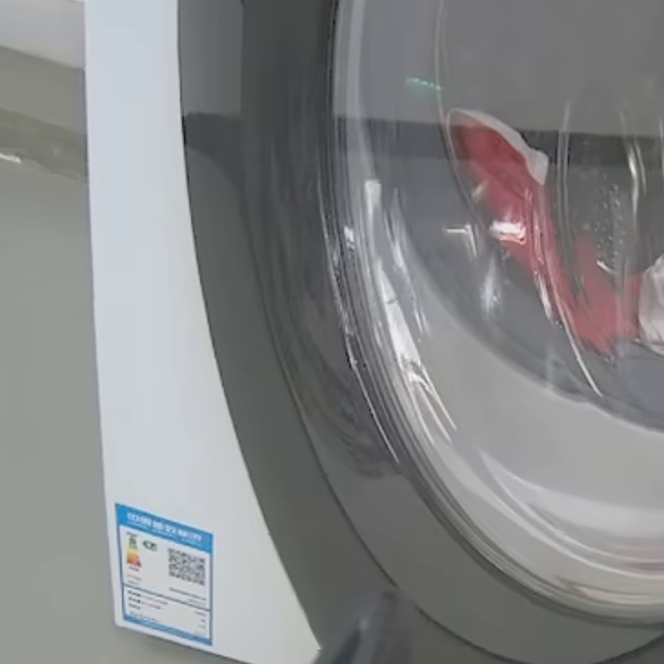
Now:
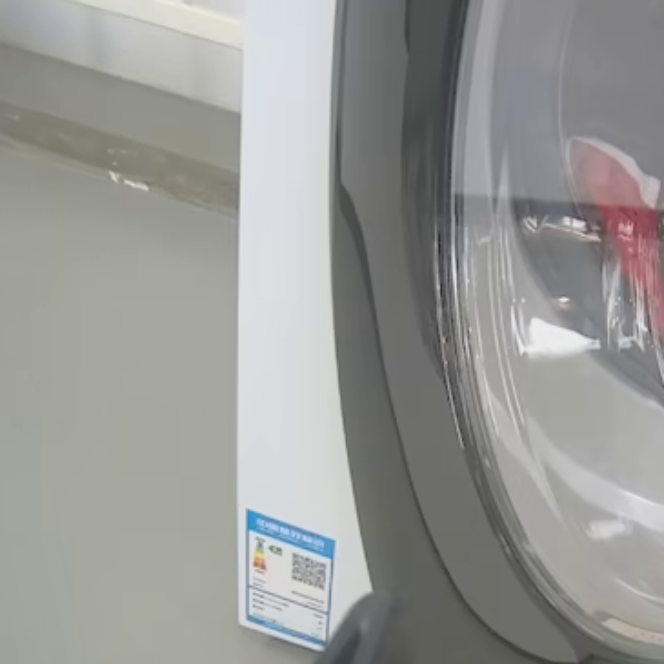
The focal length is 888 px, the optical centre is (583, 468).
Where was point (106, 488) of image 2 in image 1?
out of view
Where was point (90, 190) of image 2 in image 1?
out of view
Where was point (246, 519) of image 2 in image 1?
[115, 513]
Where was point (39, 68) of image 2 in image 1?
out of view
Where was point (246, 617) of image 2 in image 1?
[123, 617]
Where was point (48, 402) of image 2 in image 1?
out of view
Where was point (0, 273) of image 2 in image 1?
out of view
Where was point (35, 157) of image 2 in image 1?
out of view
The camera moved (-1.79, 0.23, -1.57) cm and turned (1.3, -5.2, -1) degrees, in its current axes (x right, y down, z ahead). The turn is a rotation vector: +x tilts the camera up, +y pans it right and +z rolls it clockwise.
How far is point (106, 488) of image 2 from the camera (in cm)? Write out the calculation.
Match in image 1: out of view, so can't triangulate
Depth ≈ 80.5 cm
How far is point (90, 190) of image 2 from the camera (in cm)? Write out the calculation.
Match in image 1: out of view, so can't triangulate
Depth ≈ 129.3 cm
